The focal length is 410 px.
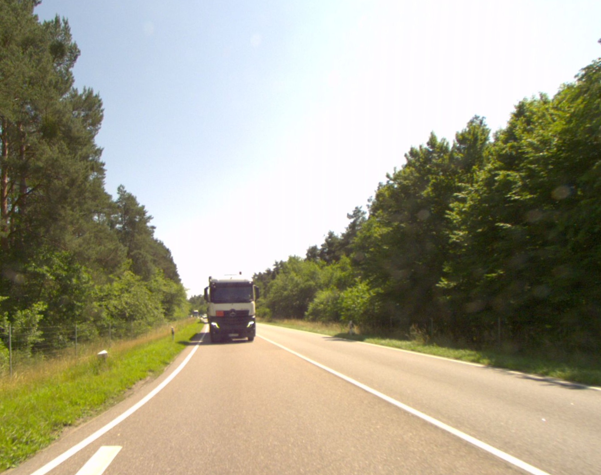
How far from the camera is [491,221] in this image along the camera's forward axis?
19.5m

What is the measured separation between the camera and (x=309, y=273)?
6668cm

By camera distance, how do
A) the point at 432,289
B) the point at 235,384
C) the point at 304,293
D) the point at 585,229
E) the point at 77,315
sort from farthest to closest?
the point at 304,293 → the point at 432,289 → the point at 77,315 → the point at 585,229 → the point at 235,384

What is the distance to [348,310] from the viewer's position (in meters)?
37.2

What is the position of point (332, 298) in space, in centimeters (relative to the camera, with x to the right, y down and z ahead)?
(340, 701, 4782)

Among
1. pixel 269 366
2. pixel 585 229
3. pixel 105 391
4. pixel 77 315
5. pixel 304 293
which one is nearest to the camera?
pixel 105 391

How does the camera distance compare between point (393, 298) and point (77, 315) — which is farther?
point (393, 298)

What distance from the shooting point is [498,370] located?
1119 cm

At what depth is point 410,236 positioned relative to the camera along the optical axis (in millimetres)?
25104

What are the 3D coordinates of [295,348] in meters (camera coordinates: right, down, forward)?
(-0.27, 4.92, 18.11)

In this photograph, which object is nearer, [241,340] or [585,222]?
[585,222]

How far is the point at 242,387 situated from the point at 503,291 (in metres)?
14.0

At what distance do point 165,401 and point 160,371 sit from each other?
14.9 feet

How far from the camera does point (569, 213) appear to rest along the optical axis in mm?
15641

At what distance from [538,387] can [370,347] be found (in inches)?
371

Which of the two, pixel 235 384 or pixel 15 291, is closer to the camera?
pixel 235 384

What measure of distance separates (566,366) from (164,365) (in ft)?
36.6

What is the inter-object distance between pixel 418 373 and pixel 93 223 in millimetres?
24516

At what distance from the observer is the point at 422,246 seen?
25423 millimetres

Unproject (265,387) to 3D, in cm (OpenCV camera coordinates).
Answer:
(-75, 326, 862)

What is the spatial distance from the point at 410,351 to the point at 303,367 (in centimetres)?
567

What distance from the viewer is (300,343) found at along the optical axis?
2022cm

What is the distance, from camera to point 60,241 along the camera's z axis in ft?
64.7
